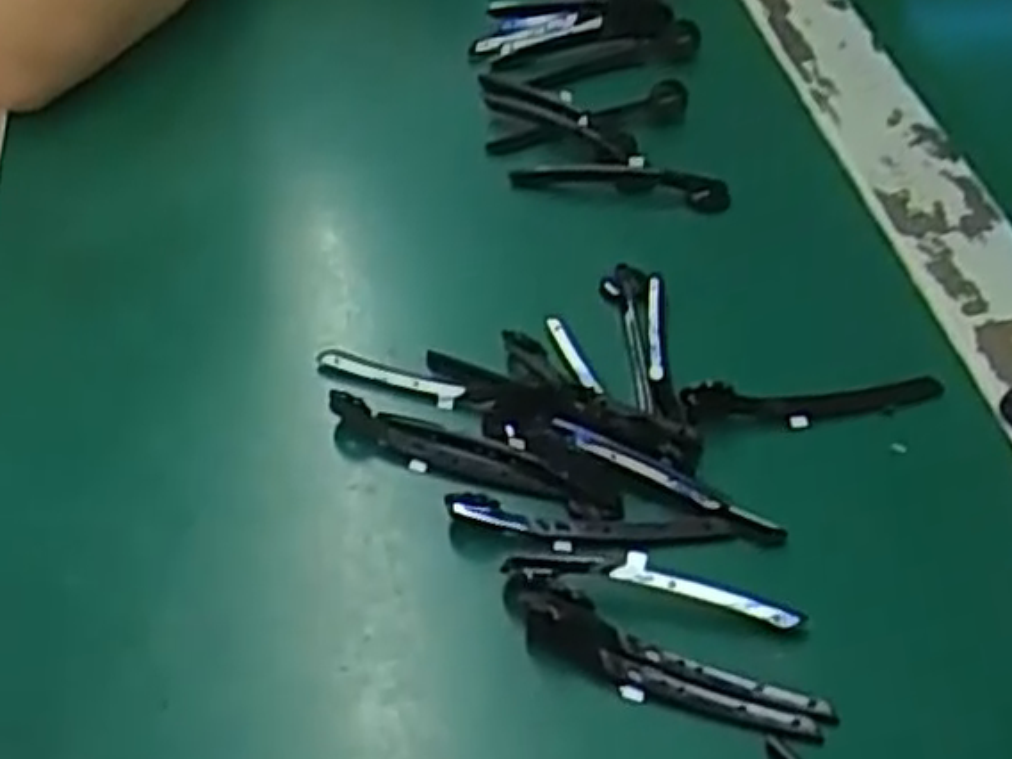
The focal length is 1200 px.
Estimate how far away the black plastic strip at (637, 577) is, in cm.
29.7
